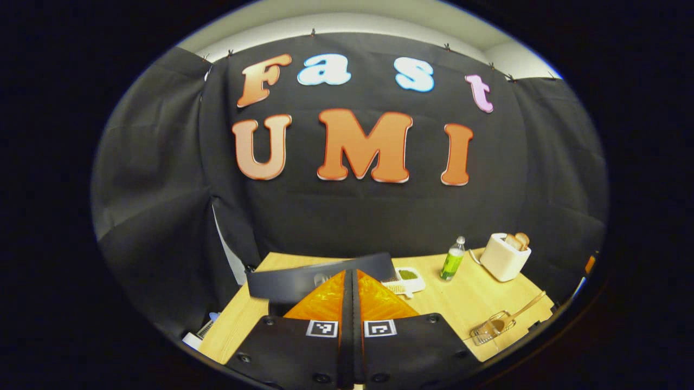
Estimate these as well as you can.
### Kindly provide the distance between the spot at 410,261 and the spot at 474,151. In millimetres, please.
~642 millimeters

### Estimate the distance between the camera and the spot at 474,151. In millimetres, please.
~616 millimeters

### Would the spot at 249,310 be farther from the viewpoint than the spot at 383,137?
No

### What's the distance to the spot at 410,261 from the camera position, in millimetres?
~676 millimeters

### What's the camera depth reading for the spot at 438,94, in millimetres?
~556 millimeters

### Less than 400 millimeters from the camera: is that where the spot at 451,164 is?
No

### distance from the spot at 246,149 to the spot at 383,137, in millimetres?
~602 millimeters

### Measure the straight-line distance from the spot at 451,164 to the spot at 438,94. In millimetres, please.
~368 millimeters

